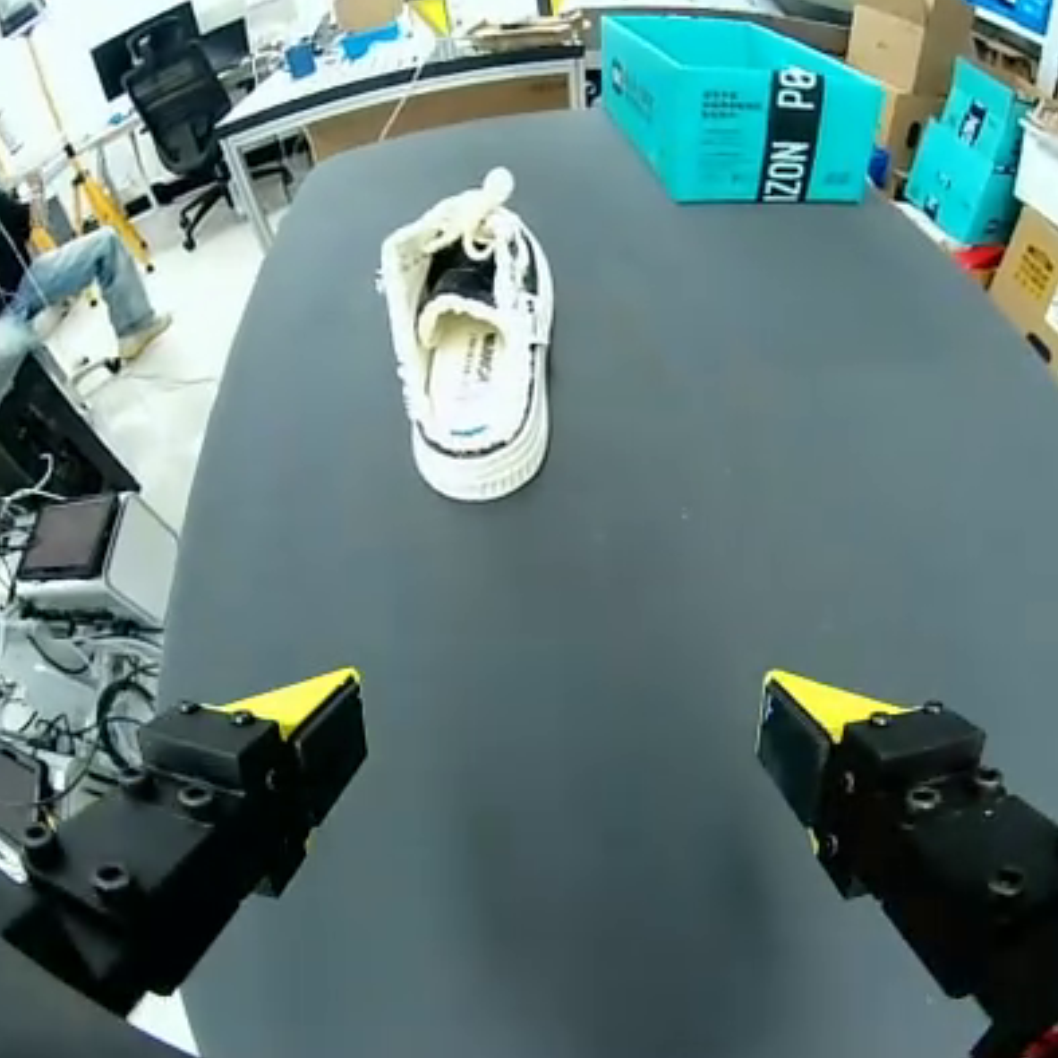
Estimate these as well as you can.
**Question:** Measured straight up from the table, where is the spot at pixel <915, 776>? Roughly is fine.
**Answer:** ~19 cm

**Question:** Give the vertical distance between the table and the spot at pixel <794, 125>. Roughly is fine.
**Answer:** ~9 cm

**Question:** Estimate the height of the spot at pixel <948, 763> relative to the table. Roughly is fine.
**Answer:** ~19 cm

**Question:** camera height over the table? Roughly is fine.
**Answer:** ~26 cm

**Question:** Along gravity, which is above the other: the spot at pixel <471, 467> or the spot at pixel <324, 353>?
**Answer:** The spot at pixel <471, 467>

